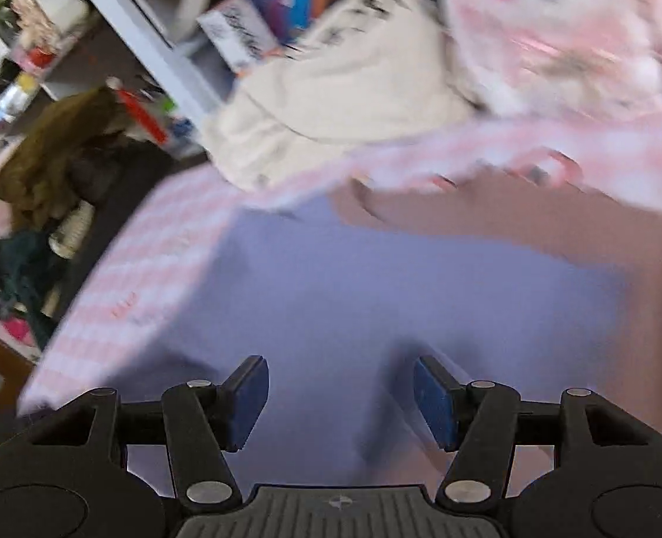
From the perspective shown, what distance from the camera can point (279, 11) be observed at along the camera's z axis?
18.48 inches

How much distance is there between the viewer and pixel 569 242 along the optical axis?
0.735 feet

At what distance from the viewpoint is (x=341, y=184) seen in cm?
38.2

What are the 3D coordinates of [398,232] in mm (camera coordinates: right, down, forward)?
(47, -25, 301)

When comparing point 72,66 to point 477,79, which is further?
point 72,66

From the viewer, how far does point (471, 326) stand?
226 millimetres

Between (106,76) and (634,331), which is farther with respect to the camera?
(106,76)

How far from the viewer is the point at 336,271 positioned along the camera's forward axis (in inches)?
12.20

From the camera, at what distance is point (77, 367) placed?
1.494ft

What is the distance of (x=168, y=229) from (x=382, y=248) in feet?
1.16

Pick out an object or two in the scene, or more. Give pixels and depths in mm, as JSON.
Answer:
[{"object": "dusty-pink garment", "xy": [646, 292], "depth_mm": 180}]

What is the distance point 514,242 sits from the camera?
0.24 metres

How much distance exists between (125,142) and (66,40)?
0.742 ft

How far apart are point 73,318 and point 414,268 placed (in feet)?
1.69

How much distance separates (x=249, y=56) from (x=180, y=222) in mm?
226

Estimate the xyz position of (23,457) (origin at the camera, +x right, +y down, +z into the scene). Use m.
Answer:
(-0.052, 0.032, 0.055)

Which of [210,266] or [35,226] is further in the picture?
[35,226]

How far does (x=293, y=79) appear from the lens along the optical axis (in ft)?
1.46
